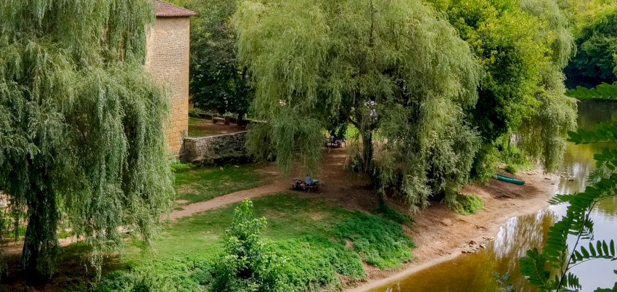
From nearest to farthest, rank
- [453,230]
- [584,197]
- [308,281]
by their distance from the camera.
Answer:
[584,197], [308,281], [453,230]

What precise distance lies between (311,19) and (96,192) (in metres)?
9.11

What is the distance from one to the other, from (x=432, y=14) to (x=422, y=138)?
11.8 ft

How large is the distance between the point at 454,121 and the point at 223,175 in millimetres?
7618

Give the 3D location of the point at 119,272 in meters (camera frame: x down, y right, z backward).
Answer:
(2.54, -3.84, -17.70)

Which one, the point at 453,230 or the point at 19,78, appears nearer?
the point at 19,78

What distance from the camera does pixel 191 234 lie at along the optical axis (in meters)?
20.5

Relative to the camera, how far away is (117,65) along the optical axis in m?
16.6

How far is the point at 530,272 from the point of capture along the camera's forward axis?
11.5 ft

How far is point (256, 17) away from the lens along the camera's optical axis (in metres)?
25.6

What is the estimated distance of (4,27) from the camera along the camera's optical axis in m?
15.5

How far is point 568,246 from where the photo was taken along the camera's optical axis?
3287mm

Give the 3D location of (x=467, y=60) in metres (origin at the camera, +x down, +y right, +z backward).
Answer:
(-2.31, 4.28, -23.39)

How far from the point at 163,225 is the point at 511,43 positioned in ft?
39.2

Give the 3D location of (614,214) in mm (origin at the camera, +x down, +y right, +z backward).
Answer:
(1917, 8645, -25008)

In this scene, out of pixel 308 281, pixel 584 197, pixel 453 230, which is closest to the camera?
pixel 584 197

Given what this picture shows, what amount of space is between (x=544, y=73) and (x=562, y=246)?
84.8 ft

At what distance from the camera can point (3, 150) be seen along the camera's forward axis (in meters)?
14.8

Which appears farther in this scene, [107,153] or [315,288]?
[315,288]

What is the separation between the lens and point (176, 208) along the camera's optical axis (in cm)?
2279

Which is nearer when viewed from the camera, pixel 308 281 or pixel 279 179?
pixel 308 281

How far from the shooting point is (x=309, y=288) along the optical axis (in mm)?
19999

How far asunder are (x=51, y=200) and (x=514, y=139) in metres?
19.3
